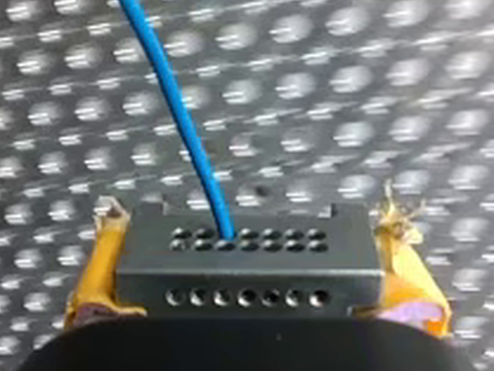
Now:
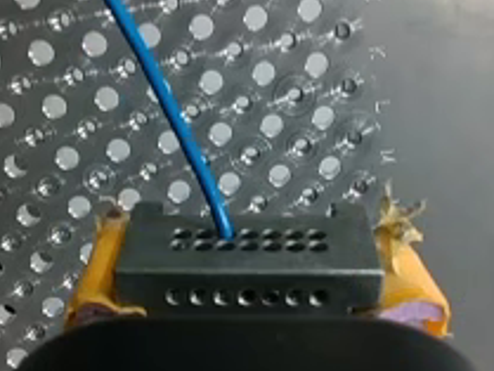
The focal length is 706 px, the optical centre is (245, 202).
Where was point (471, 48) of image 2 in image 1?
out of view
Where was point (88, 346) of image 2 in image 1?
on the gripper
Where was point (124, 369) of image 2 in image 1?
on the gripper
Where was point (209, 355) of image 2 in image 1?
on the gripper
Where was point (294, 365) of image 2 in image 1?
on the gripper
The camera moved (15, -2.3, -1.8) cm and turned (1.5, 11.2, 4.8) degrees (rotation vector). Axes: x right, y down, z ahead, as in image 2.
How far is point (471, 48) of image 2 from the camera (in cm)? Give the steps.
Same point in image 1: out of view, so can't triangulate
Estimated depth ~ 26.5 cm
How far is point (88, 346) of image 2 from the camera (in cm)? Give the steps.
Same point in image 1: it moves with the camera, so can't triangulate
Estimated depth ~ 8.2 cm
